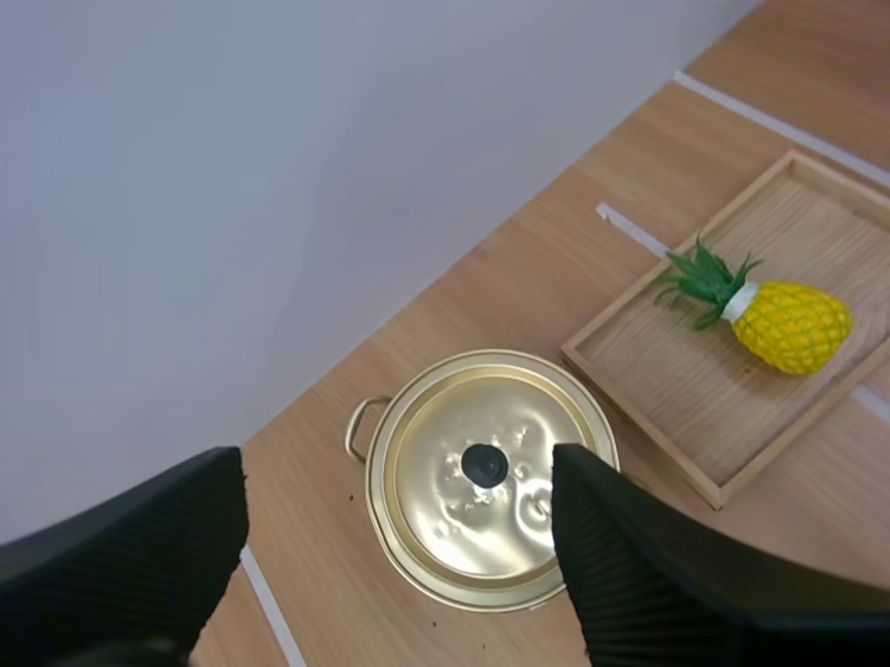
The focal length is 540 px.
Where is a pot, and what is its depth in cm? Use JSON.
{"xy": [480, 480], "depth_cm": 33.4}
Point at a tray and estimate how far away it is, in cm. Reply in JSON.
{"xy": [654, 367], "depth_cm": 42.4}
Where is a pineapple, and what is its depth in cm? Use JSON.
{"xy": [786, 324], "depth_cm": 35.5}
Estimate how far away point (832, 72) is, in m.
0.498
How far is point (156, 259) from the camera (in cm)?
33.3
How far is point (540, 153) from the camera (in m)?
0.501
